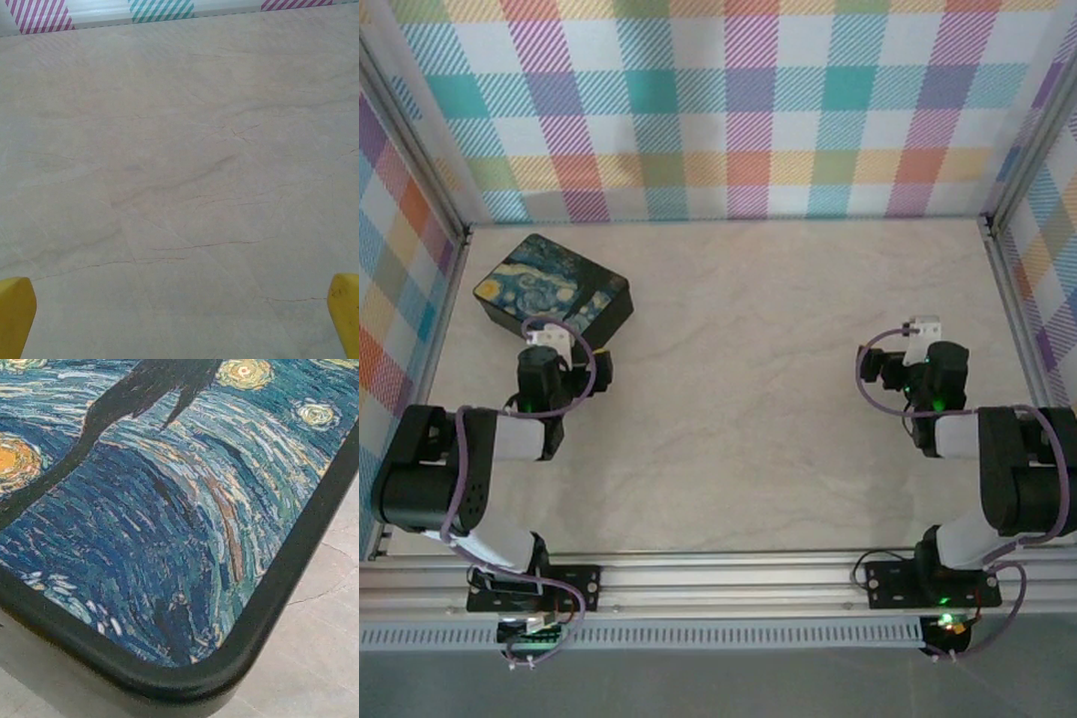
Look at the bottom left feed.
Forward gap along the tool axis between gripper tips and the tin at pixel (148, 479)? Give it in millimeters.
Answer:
15
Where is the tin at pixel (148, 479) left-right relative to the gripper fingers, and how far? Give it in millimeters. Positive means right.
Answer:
-4
